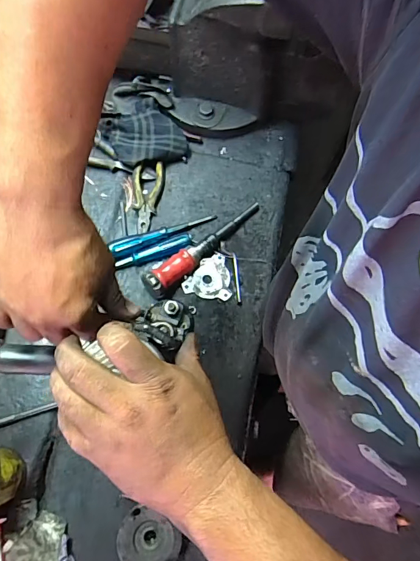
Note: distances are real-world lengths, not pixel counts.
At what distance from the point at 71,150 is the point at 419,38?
22.1 centimetres

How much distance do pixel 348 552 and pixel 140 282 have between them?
4.311 feet

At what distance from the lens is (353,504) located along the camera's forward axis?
62.3 cm

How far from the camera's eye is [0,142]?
0.271 metres

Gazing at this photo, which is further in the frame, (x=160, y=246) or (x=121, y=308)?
(x=160, y=246)

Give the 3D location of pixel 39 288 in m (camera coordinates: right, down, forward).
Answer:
(-0.130, 0.006, 0.310)

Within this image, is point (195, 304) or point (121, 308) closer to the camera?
point (121, 308)

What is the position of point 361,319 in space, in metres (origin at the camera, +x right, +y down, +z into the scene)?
(0.116, 0.030, 0.310)

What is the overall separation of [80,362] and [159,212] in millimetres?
469

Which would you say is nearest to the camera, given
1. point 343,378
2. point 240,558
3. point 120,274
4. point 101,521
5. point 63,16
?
point 63,16

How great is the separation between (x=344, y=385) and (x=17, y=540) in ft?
1.639

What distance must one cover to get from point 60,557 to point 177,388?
1.374 ft

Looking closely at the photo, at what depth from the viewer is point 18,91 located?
0.851 feet

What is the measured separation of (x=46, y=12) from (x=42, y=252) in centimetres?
15.3

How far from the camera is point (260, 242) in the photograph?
0.723 metres

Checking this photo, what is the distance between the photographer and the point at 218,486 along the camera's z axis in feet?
0.954

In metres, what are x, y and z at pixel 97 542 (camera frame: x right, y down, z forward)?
(-0.160, 0.373, 0.577)

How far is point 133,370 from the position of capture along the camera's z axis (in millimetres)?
284

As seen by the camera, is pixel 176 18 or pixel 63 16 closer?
pixel 63 16

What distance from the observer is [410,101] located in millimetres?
220

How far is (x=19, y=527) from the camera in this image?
0.557 meters

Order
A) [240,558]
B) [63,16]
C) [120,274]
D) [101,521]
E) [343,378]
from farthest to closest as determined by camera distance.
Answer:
[120,274] > [101,521] > [343,378] > [240,558] > [63,16]

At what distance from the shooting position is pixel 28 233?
0.961ft
